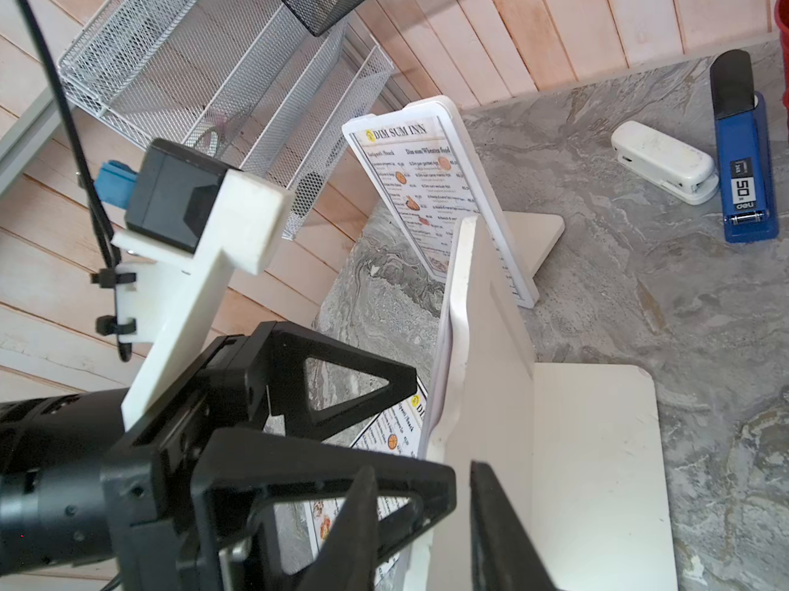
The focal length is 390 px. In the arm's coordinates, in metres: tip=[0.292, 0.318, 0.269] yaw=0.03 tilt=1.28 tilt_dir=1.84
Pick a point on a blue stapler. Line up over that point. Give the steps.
Blue stapler: at (750, 222)
Spot straight below the gripper: (691, 584)
Gap right in the picture ≈ 0.129 m
Gap up in the picture ≈ 0.200 m
Picture right, in the arm's axes = (cos(yaw), sin(yaw)) = (cos(0.03), sin(0.03)) = (1.000, 0.030)
Picture up, in the arm's axes = (-sin(yaw), cos(yaw)) = (-0.030, 1.000)
Move = gap right × picture right + gap up × picture up = 0.129 × (1.000, 0.030) + 0.200 × (-0.030, 1.000) = (0.123, 0.204) m
New position = tip + move = (0.292, 0.318) + (0.123, 0.204) = (0.415, 0.522) m
Distance to move = √(0.123² + 0.204²) = 0.238 m
Lined up before moving (within 0.02 m)? 0.238 ≥ 0.02, so no
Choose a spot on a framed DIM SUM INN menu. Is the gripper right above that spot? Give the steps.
Framed DIM SUM INN menu: at (412, 147)
Spot straight below the gripper: (691, 584)
Gap right in the picture ≈ -0.070 m
Gap up in the picture ≈ 0.282 m
Picture right, in the arm's axes = (cos(yaw), sin(yaw)) = (cos(0.03), sin(0.03)) = (1.000, 0.030)
Picture up, in the arm's axes = (-sin(yaw), cos(yaw)) = (-0.030, 1.000)
Move = gap right × picture right + gap up × picture up = -0.070 × (1.000, 0.030) + 0.282 × (-0.030, 1.000) = (-0.078, 0.280) m
New position = tip + move = (0.292, 0.318) + (-0.078, 0.280) = (0.214, 0.598) m
Distance to move = √((-0.078)² + 0.280²) = 0.291 m
Lined up (within 0.02 m)? 0.291 ≥ 0.02, so no
